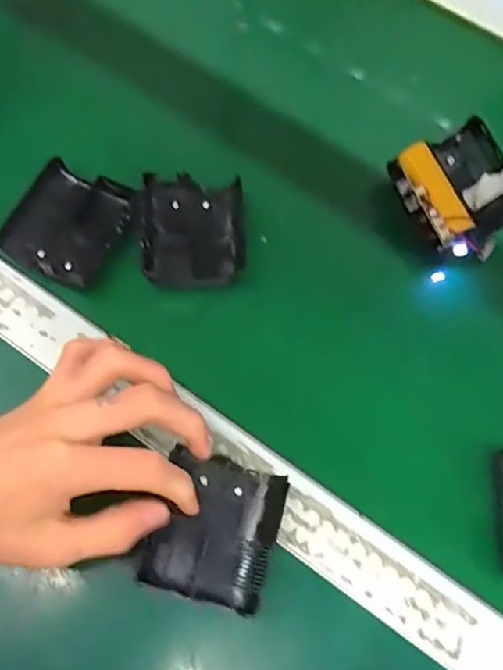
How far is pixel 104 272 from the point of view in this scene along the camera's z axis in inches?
14.89

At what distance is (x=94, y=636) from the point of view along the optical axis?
311 millimetres

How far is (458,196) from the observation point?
41.8 centimetres

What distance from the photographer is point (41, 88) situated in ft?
1.540

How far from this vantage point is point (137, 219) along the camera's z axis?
1.272ft

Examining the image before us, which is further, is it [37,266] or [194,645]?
[37,266]

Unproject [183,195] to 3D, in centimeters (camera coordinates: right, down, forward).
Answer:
(-4.9, -9.9, 42.1)

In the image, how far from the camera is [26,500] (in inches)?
10.22

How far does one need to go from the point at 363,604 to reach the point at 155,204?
28.5 cm

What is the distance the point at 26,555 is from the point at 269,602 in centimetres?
14.4

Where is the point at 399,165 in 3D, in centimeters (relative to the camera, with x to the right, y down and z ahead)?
(10.2, -11.7, 42.7)

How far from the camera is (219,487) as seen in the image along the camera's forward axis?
331 mm

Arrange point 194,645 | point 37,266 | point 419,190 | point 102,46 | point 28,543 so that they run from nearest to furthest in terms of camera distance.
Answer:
point 28,543, point 194,645, point 37,266, point 419,190, point 102,46

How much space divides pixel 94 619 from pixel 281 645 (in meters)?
0.108

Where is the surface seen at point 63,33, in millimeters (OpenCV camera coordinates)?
(-146, -231, 455)

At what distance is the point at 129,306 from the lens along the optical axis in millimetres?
400

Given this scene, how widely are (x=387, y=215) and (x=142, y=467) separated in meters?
0.292

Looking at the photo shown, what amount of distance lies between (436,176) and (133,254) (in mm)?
213

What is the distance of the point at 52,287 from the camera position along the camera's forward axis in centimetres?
37.7

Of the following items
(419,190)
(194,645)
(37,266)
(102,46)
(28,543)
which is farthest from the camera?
(102,46)

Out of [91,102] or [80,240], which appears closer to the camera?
[80,240]

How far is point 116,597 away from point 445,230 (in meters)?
0.318
